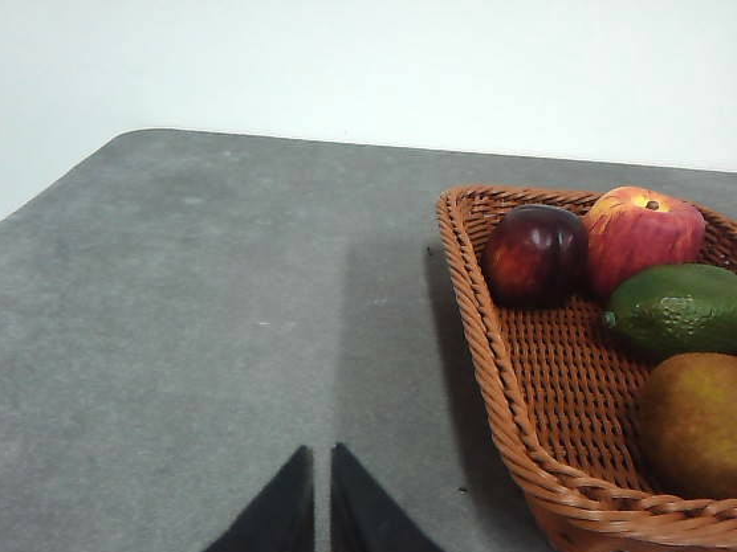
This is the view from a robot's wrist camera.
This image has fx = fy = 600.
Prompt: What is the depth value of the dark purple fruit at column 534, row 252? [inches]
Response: 14.2 in

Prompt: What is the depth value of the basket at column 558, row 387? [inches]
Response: 12.7 in

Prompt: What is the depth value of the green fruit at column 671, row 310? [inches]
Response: 12.5 in

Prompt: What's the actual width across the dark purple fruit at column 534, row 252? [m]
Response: 0.061 m

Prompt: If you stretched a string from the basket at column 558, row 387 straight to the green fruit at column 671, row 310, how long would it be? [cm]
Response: 7.0 cm

